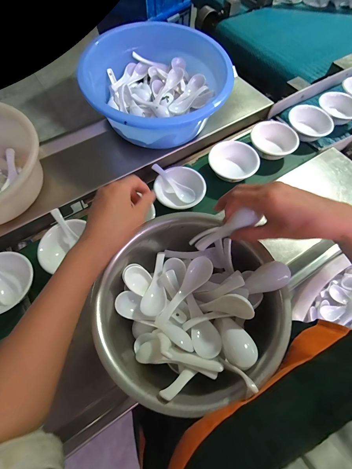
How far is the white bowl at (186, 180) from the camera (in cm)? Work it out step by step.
Endpoints: (153, 187), (206, 187)
True size ≈ 12.1 cm
Size in the image = 206 - 153 = 53 px
Focal length ≈ 220 px
Distance = focal length · true size / size in the image = 220 · 12.1 / 53 = 50.2 cm
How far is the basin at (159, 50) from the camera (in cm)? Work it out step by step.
Endpoints: (76, 79), (234, 79)
True size ≈ 37.3 cm
Size in the image = 234 - 76 = 158 px
Distance = focal length · true size / size in the image = 220 · 37.3 / 158 = 51.9 cm
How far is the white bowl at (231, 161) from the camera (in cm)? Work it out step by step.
Endpoints: (208, 161), (260, 161)
True size ≈ 12.5 cm
Size in the image = 260 - 208 = 52 px
Distance = focal length · true size / size in the image = 220 · 12.5 / 52 = 52.9 cm
